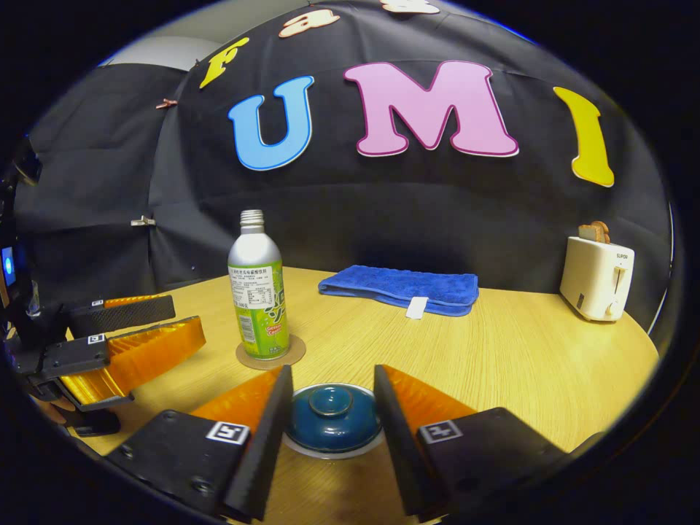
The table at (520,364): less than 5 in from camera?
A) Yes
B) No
B) No
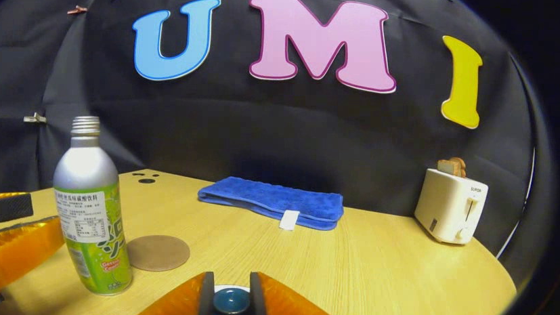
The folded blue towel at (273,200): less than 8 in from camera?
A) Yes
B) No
B) No
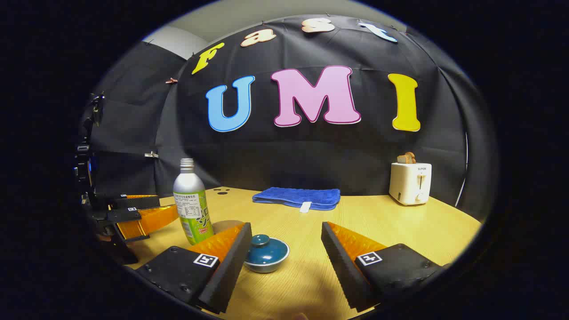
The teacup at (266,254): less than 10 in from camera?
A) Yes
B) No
A) Yes
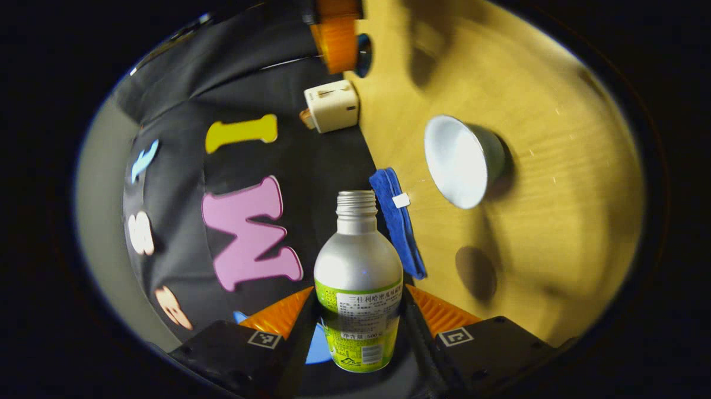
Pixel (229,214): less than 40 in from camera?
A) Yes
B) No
A) Yes
